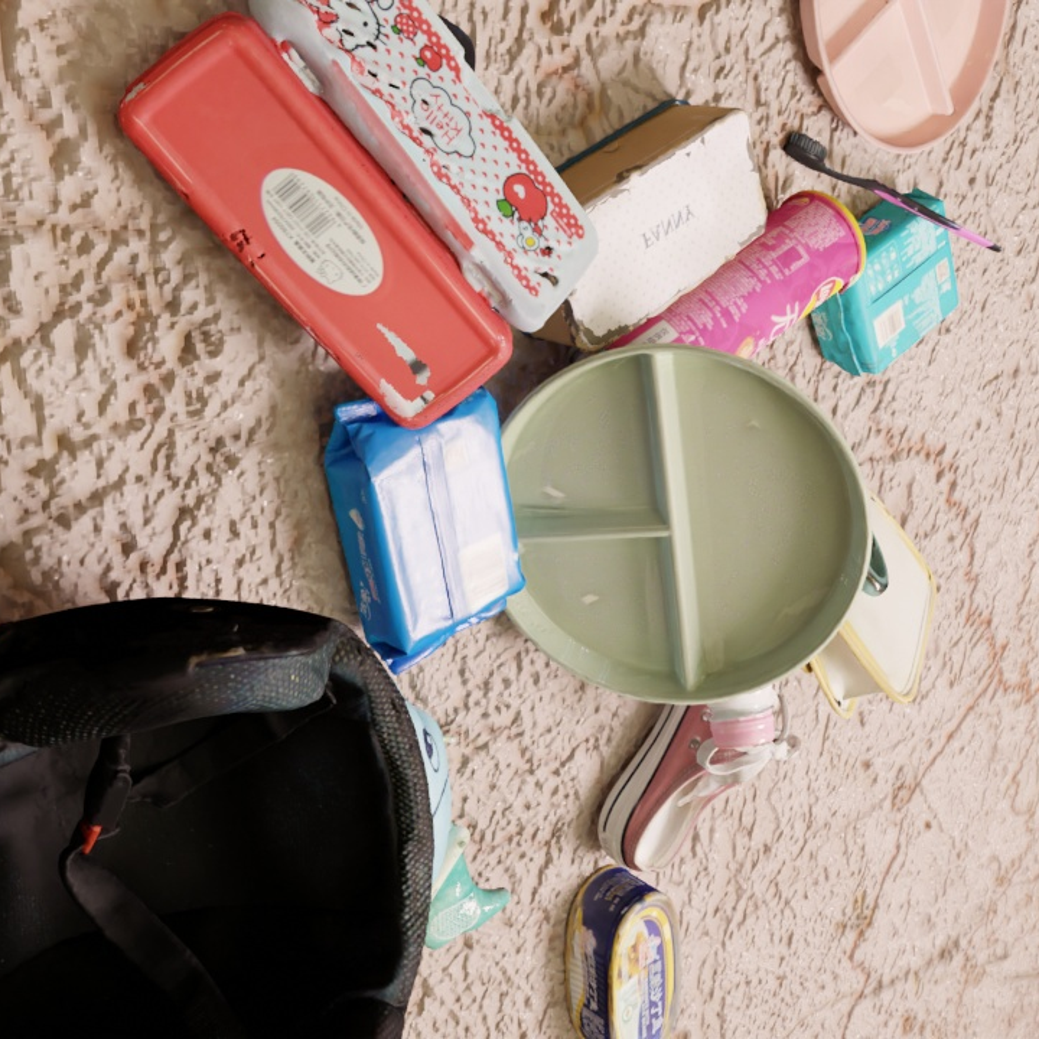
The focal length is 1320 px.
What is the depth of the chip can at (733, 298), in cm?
82.9
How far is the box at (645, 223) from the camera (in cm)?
76.8
